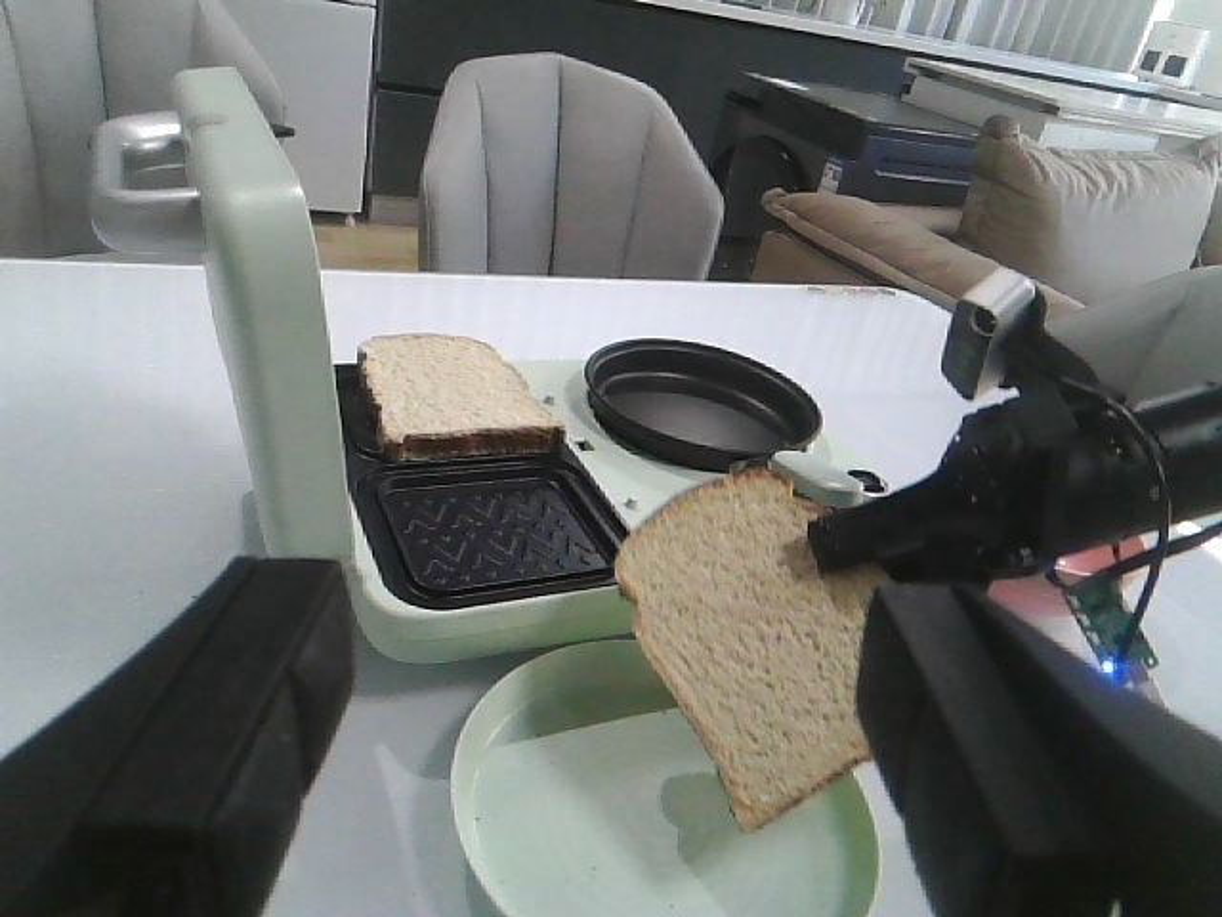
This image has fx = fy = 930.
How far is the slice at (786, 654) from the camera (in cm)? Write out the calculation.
Real size ~ 13.1 cm
Edge pixels: (695, 489), (849, 766)
Size in the image = sqrt((849 - 695)**2 + (766 - 489)**2) = 317 px
Distance = focal length * real size / size in the image = 930 * 13.1 / 317 = 38.4 cm
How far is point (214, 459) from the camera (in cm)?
59.5
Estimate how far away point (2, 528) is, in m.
0.501
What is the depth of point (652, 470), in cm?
56.4
